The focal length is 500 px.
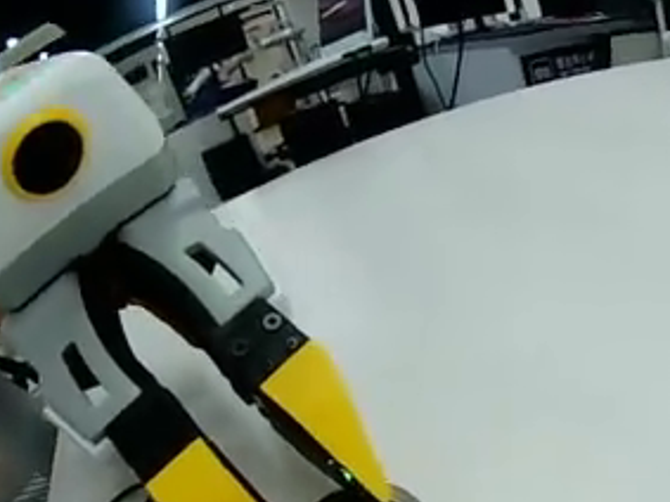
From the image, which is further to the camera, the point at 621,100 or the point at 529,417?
the point at 621,100

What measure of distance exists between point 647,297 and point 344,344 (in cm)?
14.0

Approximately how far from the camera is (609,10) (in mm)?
2085

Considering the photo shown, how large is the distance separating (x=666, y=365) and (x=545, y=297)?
0.069 metres

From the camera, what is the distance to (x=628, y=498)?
0.360 feet

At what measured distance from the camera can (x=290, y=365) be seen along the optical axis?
133 mm

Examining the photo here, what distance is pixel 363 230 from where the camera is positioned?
13.87 inches

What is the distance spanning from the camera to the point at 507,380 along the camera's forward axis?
0.172 m

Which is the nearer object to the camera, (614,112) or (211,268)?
(211,268)

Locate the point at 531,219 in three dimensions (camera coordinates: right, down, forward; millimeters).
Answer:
(115, -23, 285)

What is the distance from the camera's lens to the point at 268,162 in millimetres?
4044

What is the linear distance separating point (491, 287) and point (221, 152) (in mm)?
3911

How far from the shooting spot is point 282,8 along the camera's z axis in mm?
4834

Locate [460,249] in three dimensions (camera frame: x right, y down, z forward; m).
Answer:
(0.070, -0.002, 0.276)

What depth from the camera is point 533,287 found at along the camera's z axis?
0.722 feet

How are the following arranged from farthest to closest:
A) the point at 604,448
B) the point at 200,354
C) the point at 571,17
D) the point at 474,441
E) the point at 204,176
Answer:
the point at 204,176 → the point at 571,17 → the point at 200,354 → the point at 474,441 → the point at 604,448

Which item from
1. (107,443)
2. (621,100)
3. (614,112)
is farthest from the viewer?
(621,100)

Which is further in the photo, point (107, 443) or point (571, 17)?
point (571, 17)

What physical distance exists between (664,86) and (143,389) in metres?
0.676

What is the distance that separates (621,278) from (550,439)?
0.333 feet

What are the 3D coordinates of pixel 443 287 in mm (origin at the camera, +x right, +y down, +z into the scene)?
(54, 18, 247)

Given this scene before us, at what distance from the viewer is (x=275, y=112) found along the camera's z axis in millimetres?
3846

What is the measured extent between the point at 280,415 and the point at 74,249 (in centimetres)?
9.0
